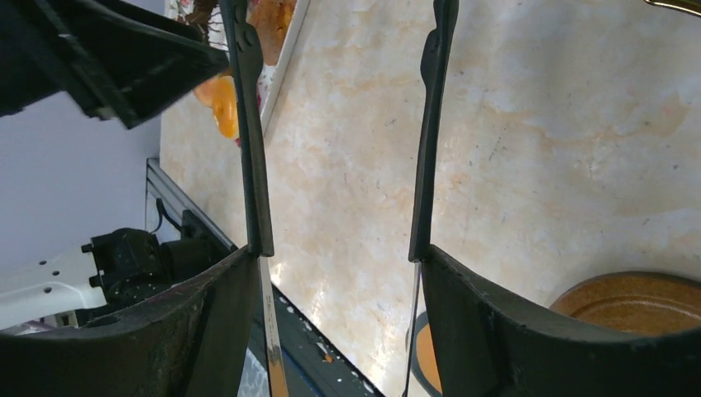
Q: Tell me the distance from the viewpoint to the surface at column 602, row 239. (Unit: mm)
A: 192mm
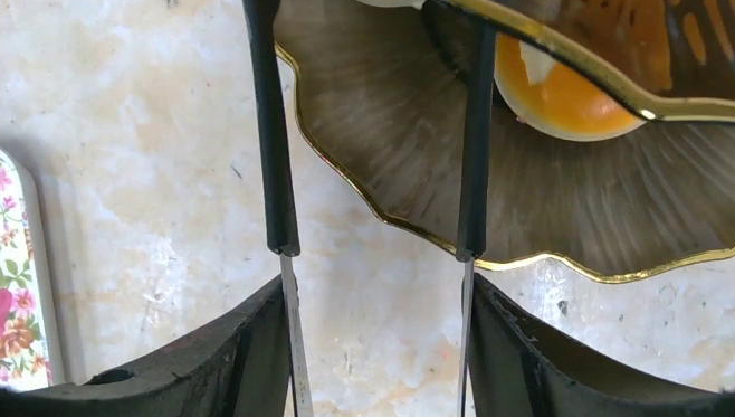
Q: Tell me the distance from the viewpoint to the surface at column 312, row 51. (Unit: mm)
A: 195mm
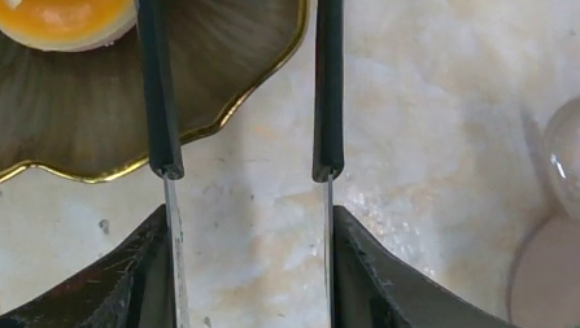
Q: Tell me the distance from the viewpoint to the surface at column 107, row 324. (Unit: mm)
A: 74mm
